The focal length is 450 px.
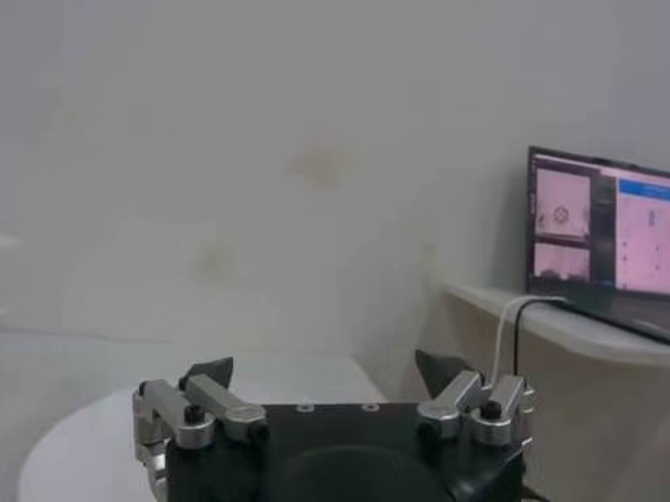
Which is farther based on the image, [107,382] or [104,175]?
[104,175]

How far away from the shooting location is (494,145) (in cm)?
84.5

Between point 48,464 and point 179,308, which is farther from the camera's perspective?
point 179,308

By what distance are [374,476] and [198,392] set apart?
0.077 metres

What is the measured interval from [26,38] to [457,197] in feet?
2.443

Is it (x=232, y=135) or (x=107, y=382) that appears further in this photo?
(x=232, y=135)

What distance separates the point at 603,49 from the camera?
0.885 metres

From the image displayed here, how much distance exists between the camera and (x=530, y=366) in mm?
865

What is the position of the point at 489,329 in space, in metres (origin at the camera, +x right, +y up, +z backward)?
(0.282, -0.145, -0.844)

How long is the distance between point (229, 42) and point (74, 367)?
54.0cm

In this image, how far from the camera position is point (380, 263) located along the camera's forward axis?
2.657 feet

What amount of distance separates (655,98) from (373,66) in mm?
583

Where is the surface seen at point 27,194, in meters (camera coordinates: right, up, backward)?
(-0.474, 0.087, -0.662)

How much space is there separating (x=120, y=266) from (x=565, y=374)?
83.8cm

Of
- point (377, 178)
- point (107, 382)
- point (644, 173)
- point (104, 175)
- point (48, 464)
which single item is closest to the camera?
point (48, 464)

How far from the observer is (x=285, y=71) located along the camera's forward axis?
2.430 feet

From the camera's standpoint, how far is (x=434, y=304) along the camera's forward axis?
0.843 meters

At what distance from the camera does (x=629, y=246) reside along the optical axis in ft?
2.792

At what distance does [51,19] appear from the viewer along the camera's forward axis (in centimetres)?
65.2

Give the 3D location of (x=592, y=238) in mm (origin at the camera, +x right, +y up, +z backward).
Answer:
(460, 23, -830)

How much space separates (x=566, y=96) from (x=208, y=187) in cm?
68.6

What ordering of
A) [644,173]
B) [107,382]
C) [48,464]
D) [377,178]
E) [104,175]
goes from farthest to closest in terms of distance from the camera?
1. [644,173]
2. [377,178]
3. [104,175]
4. [107,382]
5. [48,464]

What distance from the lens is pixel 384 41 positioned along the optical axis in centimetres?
77.7
